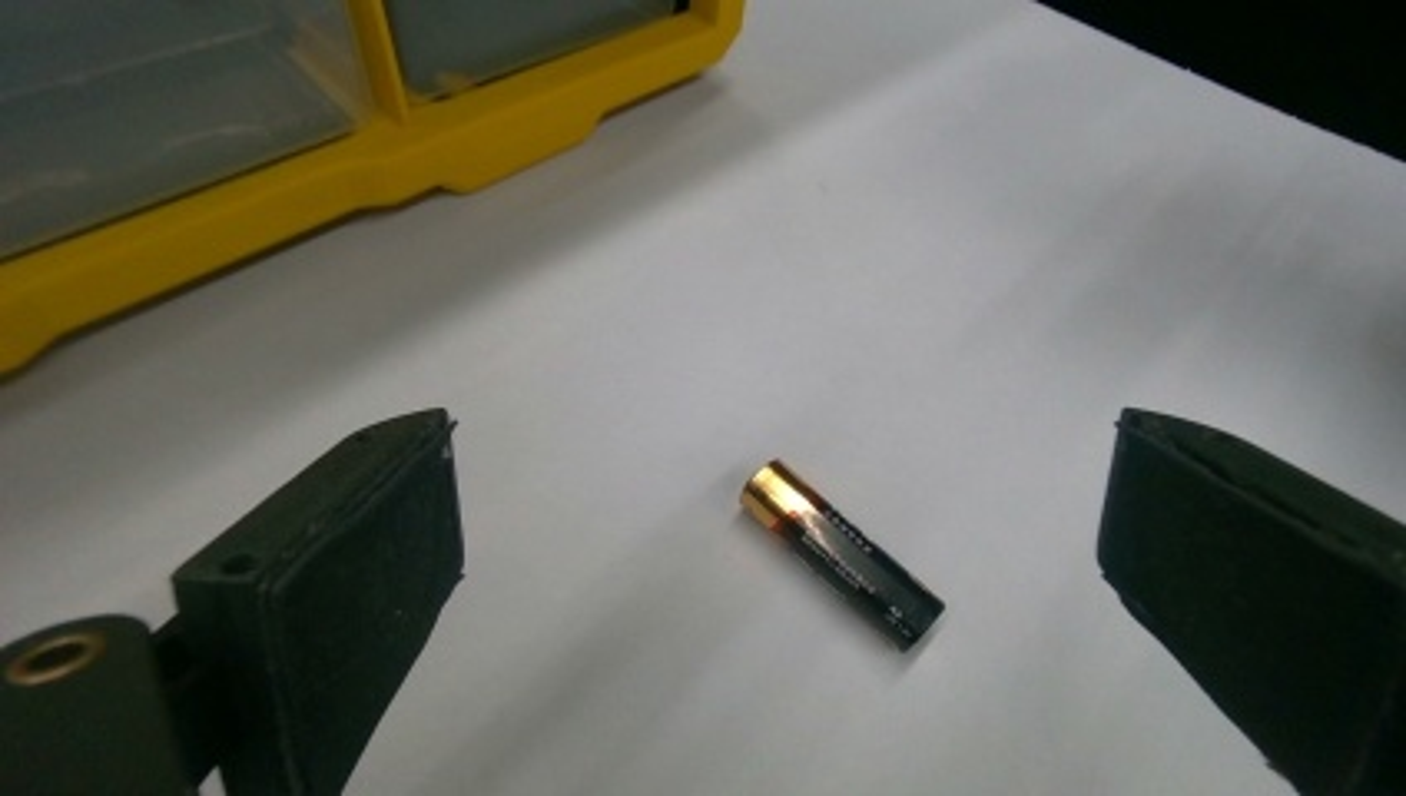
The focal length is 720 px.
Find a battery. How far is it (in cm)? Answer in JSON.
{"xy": [784, 505], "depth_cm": 16.1}
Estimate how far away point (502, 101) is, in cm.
21.8
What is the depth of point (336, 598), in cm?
6.6
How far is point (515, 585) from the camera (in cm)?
15.3
